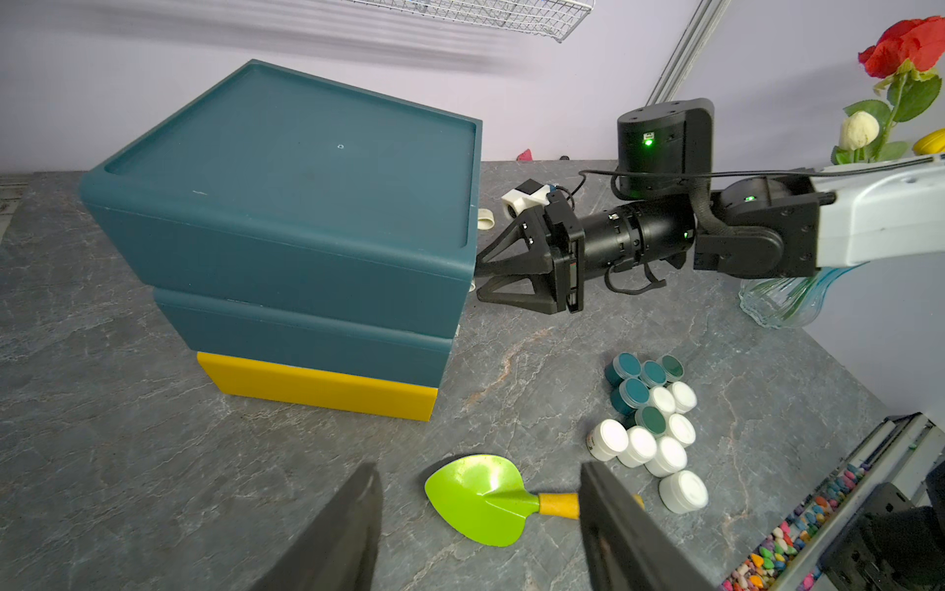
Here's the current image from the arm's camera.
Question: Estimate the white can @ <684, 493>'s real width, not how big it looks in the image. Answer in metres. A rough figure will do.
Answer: 0.05 metres.

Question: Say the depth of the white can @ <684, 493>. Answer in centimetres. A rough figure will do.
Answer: 34 centimetres.

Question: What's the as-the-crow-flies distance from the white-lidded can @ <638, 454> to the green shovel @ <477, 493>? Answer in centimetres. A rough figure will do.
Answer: 18 centimetres.

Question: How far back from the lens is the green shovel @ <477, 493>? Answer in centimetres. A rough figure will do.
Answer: 32 centimetres.

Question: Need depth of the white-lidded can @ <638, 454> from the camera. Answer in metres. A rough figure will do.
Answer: 0.36 metres.

